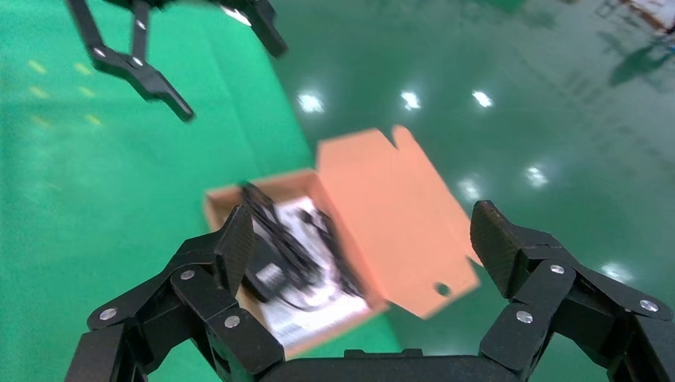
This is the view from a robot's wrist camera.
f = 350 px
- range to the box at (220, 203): 50.8 centimetres
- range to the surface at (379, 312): 52.4 centimetres
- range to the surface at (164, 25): 69.3 centimetres
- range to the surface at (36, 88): 51.1 centimetres
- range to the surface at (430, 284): 58.0 centimetres
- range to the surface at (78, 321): 37.9 centimetres
